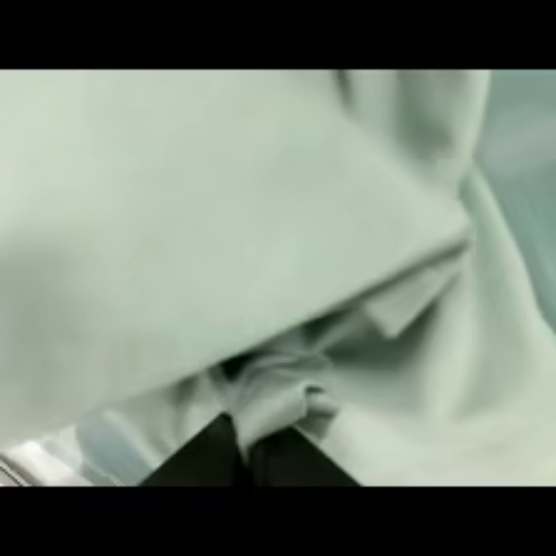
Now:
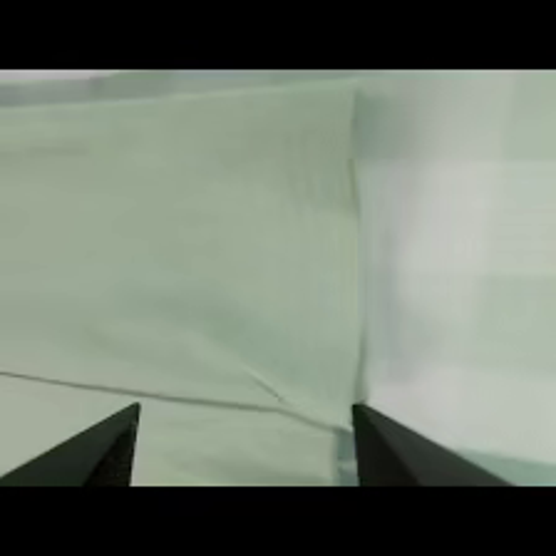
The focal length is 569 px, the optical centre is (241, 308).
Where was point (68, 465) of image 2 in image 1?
on the gripper
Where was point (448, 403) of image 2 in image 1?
out of view
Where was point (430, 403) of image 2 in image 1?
out of view
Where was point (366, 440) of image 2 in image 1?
on the gripper
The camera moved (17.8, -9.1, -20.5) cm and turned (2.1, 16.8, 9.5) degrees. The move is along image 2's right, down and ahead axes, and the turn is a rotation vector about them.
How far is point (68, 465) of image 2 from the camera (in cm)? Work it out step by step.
In image 1: it moves with the camera, so can't triangulate
Depth: about 14.1 cm
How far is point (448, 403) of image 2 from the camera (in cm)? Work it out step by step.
In image 1: out of view, so can't triangulate
Depth: about 24.0 cm
